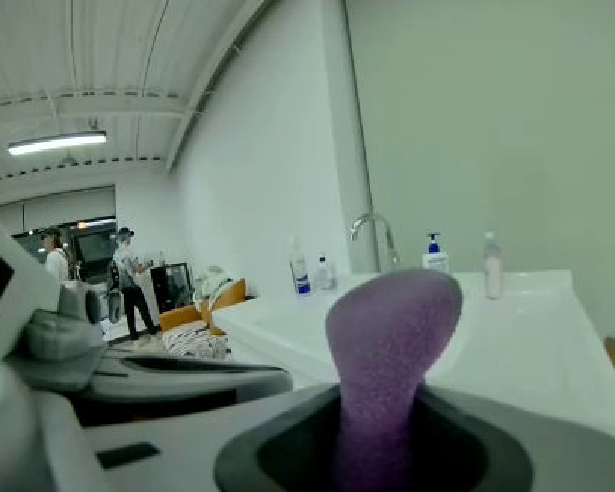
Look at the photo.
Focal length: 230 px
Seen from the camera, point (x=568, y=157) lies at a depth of 37.6 centimeters.
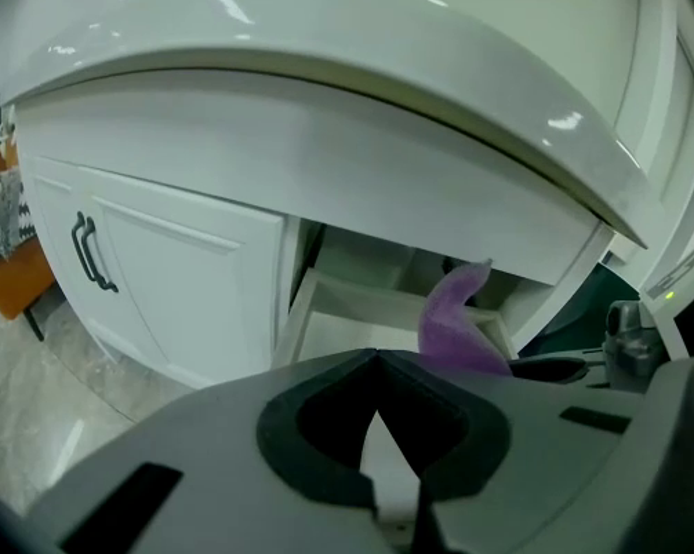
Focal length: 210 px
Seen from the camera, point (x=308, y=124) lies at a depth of 10.3 centimeters.
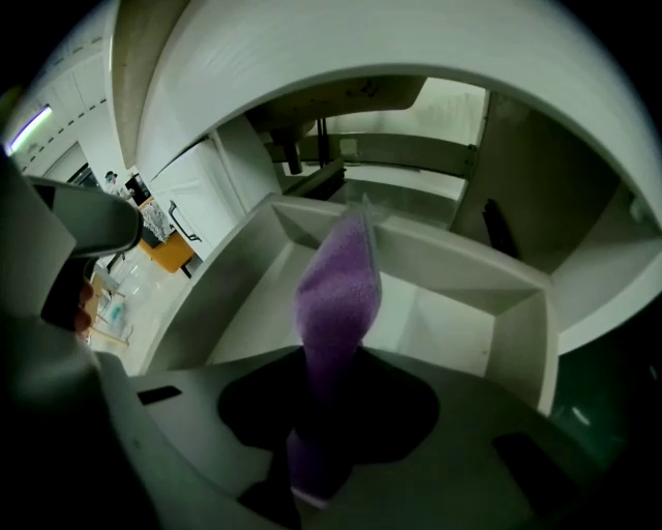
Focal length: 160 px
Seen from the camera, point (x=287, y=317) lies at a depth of 13.3 centimeters.
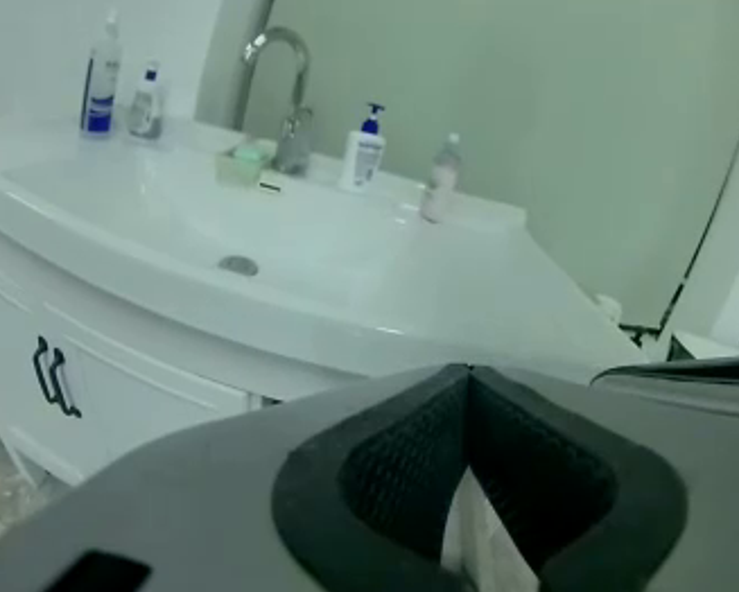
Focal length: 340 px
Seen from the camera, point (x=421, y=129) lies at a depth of 76.9 centimeters.
